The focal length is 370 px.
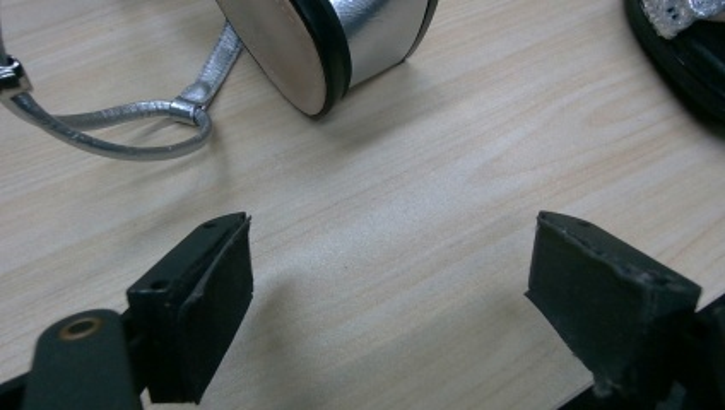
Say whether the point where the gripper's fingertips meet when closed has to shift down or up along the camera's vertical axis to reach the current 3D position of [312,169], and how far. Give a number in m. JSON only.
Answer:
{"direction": "up", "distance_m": 0.020}

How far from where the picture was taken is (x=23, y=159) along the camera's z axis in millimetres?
136

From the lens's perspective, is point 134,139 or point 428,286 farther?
point 134,139

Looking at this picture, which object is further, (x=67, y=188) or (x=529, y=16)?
(x=529, y=16)

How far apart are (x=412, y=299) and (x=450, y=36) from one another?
12.0cm

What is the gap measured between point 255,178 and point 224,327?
6.6 centimetres

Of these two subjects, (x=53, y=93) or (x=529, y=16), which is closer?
(x=53, y=93)

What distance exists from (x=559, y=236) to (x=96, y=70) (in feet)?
0.610

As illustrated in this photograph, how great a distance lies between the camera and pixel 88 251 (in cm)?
12.0

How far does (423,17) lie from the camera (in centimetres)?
13.1

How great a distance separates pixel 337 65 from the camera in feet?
0.370

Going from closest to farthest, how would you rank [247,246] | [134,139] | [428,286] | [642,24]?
[247,246]
[428,286]
[134,139]
[642,24]

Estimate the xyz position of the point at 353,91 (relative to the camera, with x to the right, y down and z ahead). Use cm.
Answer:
(-0.4, -4.7, 15.2)

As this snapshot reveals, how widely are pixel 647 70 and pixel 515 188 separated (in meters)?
0.089

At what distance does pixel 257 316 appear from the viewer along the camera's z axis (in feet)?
0.362

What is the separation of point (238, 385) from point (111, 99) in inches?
4.90

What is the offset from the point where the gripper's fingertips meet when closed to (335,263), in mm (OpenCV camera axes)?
(-18, 11, 5)

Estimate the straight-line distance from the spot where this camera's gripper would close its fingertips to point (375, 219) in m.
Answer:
0.013

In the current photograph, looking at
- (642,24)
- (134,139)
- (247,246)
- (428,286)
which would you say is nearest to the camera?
(247,246)

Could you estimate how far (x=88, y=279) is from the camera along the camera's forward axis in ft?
0.379

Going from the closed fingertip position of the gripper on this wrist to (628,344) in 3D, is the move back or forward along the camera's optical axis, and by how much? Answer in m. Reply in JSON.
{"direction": "back", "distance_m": 0.052}

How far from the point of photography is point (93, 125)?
0.132m

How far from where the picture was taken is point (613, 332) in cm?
6.5

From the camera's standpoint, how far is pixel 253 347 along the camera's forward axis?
0.106 metres

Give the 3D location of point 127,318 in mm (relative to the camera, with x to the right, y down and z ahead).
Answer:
(-40, 19, 63)

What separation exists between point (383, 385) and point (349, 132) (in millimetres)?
88

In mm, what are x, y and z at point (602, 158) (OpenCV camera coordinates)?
(89, -18, 137)
